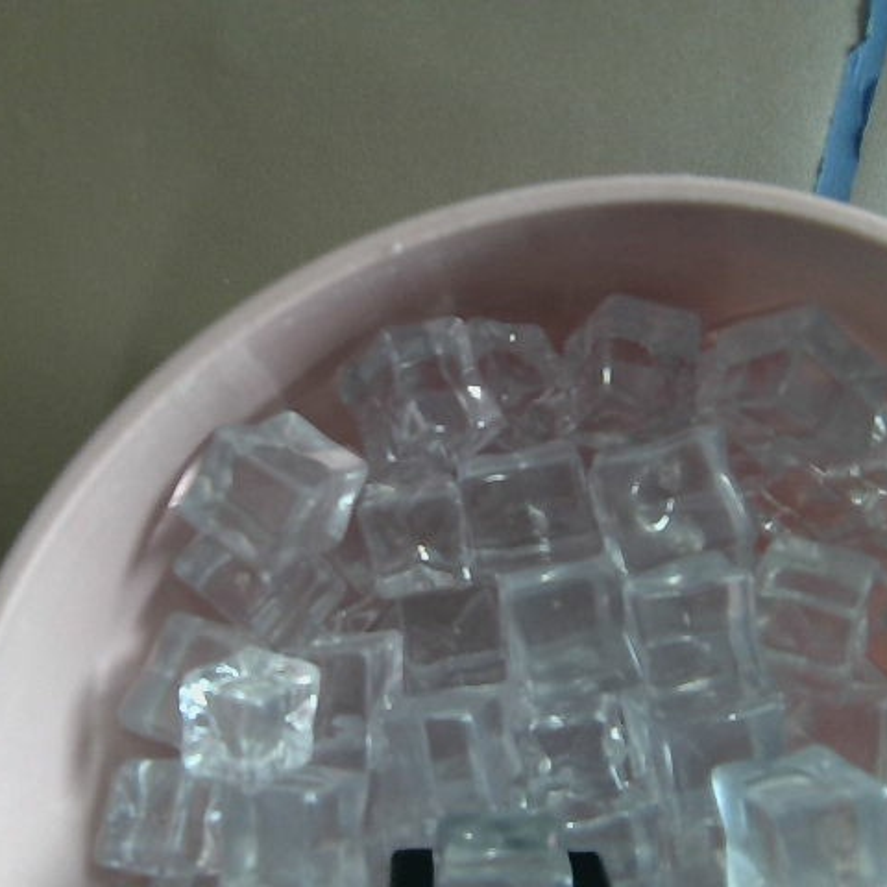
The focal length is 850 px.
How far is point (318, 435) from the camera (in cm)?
16.2
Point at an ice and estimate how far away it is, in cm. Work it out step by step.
Pixel: (246, 706)
Endpoints: (238, 781), (254, 647)
Size in the image = √((254 - 238)² + (781 - 647)²) = 135 px
Actual size ≈ 2.3 cm
Depth = focal length · actual size / size in the image = 850 · 2.3 / 135 = 14.5 cm
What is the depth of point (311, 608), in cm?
15.9
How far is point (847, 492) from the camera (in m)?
0.162
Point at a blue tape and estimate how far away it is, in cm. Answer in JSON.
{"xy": [867, 60], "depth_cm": 21.9}
